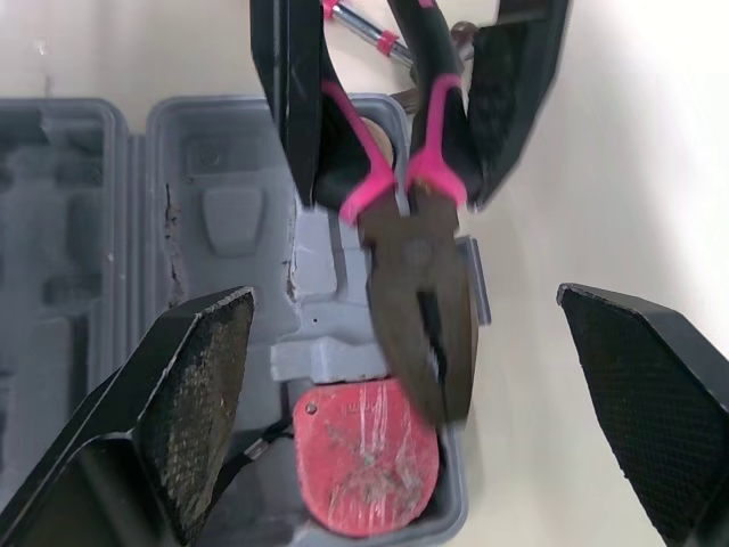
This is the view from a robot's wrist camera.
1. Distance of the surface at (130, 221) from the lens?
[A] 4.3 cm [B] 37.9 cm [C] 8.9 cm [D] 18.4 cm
D
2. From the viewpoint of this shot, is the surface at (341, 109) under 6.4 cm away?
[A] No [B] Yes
A
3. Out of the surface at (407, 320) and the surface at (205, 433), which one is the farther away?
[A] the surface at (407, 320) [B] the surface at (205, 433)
A
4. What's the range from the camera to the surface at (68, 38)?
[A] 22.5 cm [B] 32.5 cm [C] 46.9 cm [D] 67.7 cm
A
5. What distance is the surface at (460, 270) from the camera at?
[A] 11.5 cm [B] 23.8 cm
A
